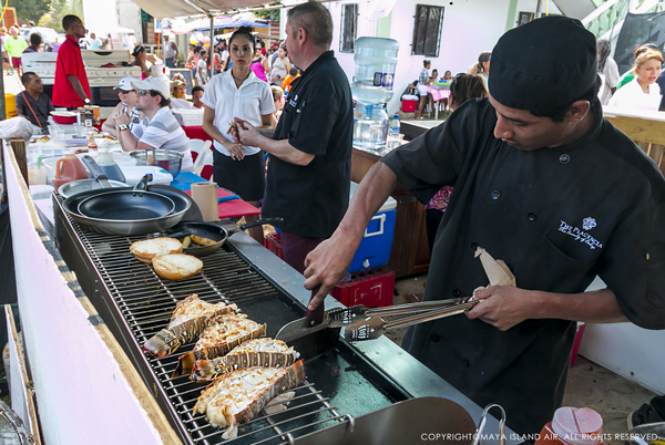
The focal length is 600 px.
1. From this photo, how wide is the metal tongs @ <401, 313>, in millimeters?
40
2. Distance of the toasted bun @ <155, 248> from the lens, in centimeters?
131.9
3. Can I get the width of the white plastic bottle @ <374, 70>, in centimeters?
28.5
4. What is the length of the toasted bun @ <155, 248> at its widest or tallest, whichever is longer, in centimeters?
11.6
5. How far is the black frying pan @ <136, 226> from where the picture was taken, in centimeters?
137.3
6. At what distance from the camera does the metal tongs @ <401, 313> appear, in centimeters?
106.9
